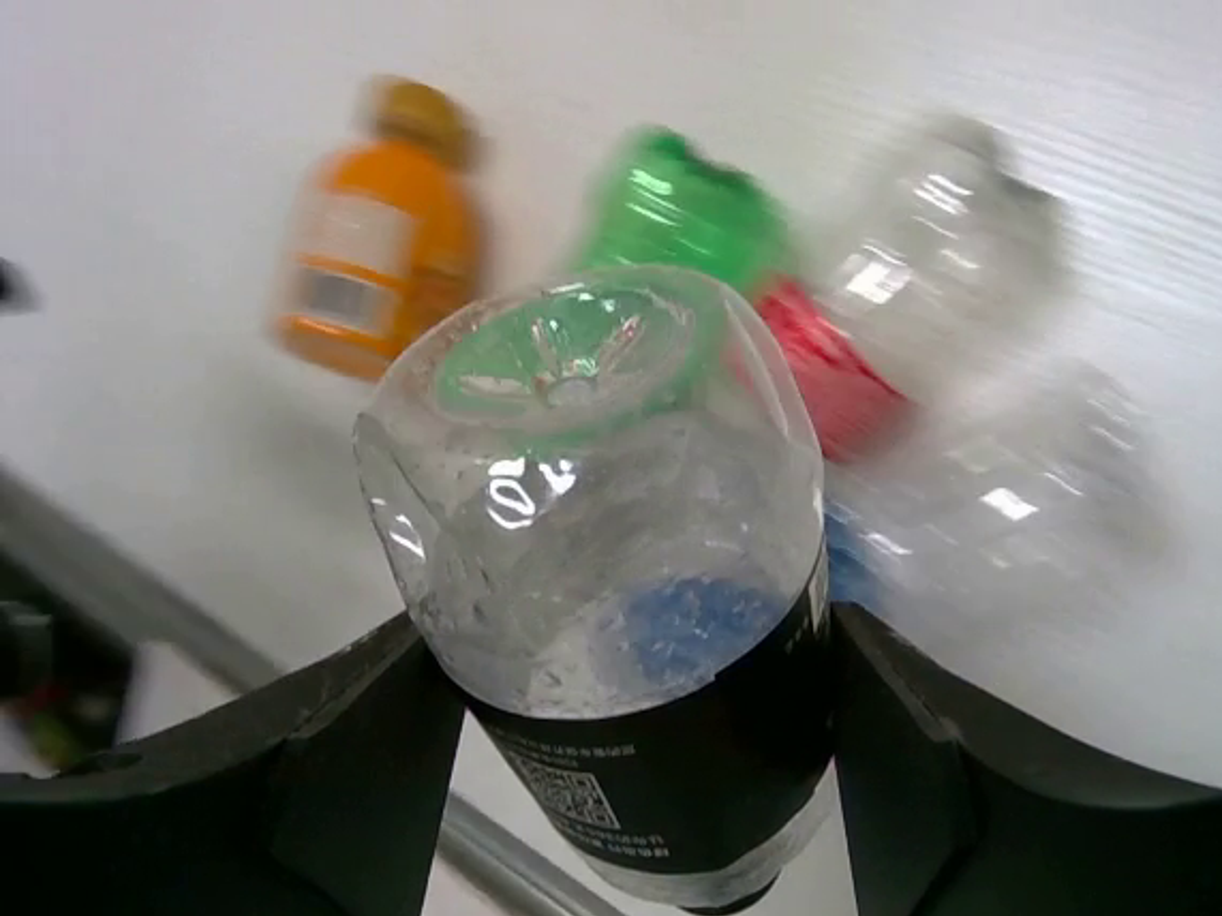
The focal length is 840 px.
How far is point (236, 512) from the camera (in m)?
0.456
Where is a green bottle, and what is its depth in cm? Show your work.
Location: (677, 208)
Edges: (599, 195), (786, 227)
Size in pixels = sqrt((786 - 599)^2 + (227 - 195)^2) = 190 px
True size: about 6.9 cm
Distance = focal length * true size / size in pixels = 840 * 6.9 / 190 = 30.5 cm
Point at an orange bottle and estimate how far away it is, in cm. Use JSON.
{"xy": [388, 255], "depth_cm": 30.2}
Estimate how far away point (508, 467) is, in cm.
9.8
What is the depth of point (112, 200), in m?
0.494
